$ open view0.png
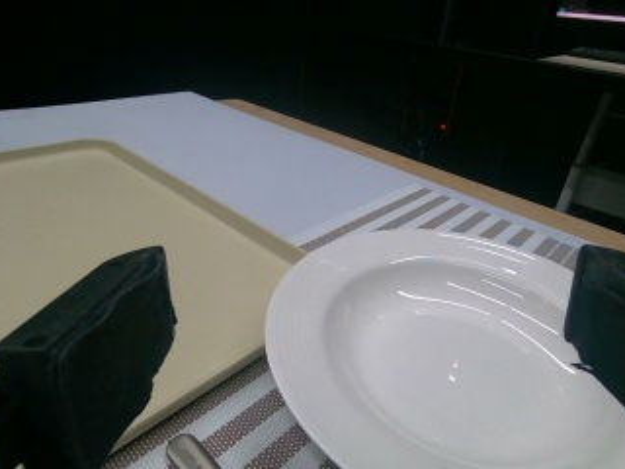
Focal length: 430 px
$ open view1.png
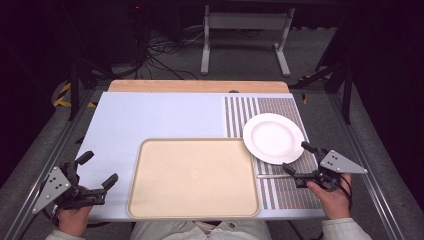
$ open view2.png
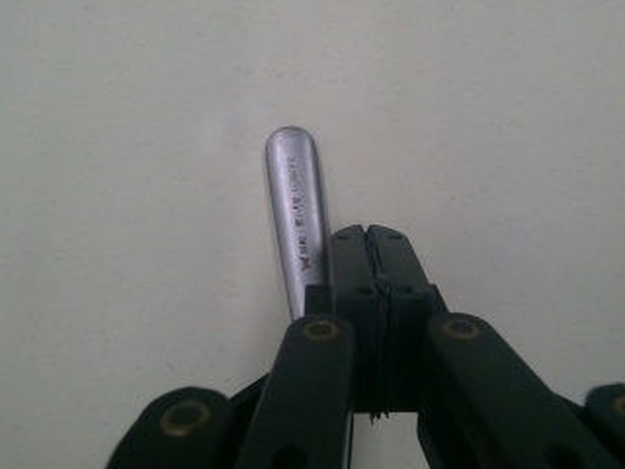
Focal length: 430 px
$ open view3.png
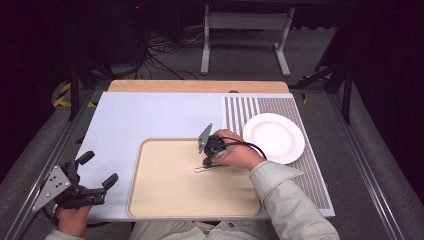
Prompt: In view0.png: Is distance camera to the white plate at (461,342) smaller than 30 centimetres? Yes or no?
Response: Yes

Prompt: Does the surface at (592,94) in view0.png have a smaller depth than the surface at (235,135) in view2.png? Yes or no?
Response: No

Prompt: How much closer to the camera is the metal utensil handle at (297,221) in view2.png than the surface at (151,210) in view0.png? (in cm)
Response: 26.7 centimetres

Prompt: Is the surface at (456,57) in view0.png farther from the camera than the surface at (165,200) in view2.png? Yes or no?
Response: Yes

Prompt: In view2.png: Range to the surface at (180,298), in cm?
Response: Approximately 11.6 centimetres

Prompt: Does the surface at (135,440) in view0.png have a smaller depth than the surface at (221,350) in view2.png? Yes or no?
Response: No

